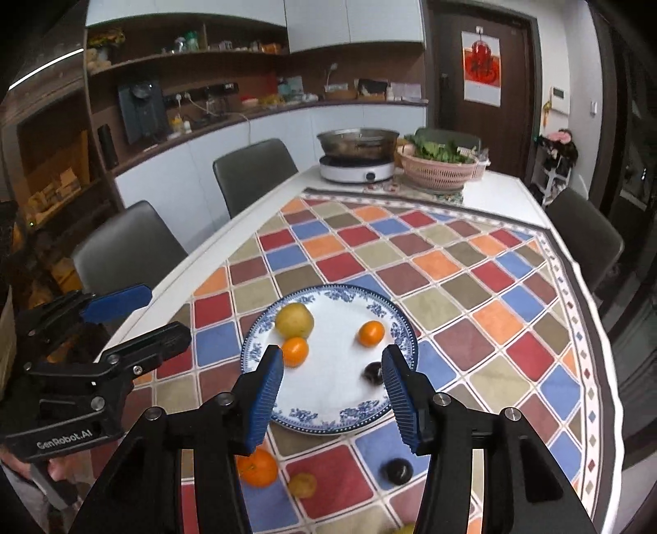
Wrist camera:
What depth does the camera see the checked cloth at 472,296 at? About 35.6 centimeters.
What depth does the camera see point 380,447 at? About 21.4 centimeters.
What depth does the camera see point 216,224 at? About 114.9 centimeters.
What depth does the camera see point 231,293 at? About 40.8 centimeters.
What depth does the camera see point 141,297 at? About 14.7 centimeters.
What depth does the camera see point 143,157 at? About 68.1 centimeters.
